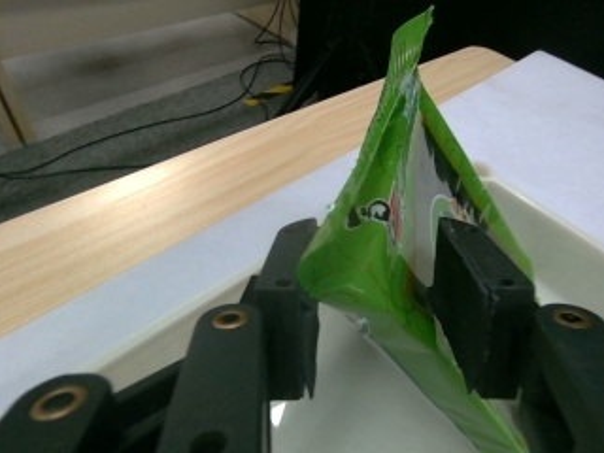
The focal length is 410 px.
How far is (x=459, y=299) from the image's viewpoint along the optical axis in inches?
3.27

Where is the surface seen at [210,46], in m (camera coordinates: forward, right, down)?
(1.756, -0.380, -0.758)

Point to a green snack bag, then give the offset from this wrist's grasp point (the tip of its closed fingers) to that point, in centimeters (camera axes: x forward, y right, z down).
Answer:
[382, 189], offset (-2.8, -0.3, -1.5)

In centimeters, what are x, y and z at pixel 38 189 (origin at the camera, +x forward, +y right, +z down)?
(117.4, -71.1, -10.0)

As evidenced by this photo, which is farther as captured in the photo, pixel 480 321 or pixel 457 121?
pixel 457 121

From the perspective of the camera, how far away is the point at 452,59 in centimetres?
43.4

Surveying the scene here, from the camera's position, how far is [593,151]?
12.04 inches

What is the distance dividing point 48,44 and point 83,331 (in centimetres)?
126.9

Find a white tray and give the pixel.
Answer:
(597, 234)

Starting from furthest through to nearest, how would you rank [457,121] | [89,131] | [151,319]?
1. [89,131]
2. [457,121]
3. [151,319]

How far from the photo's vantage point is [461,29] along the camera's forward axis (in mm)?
1195

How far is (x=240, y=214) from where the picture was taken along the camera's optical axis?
0.741 ft

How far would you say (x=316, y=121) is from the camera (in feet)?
1.057

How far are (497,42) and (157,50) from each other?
1.267 m

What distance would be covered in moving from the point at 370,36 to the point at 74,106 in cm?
99.2

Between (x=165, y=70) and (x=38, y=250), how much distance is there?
5.115ft

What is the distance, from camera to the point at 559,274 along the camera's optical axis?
196 mm

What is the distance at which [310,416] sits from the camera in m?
0.152
